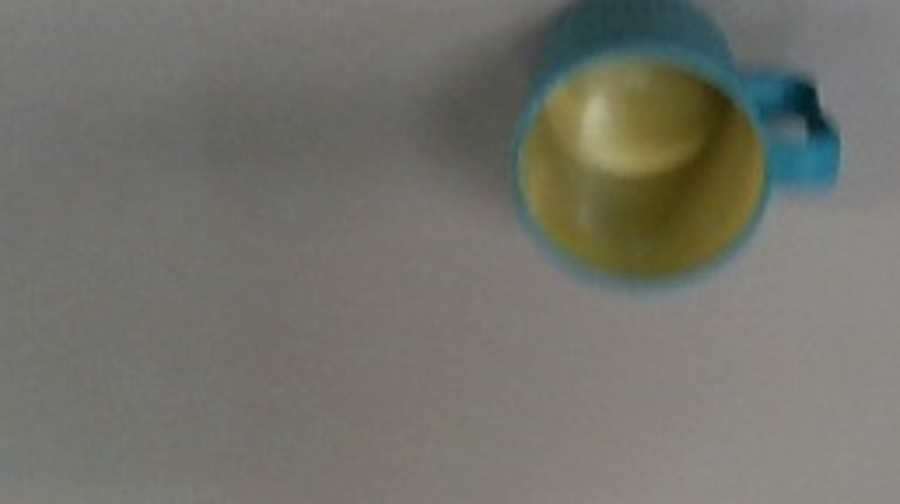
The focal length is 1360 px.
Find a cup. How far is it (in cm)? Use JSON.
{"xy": [656, 148], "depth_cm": 52.1}
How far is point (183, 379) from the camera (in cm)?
56.5
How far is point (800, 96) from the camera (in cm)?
50.0
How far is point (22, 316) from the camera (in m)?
0.558
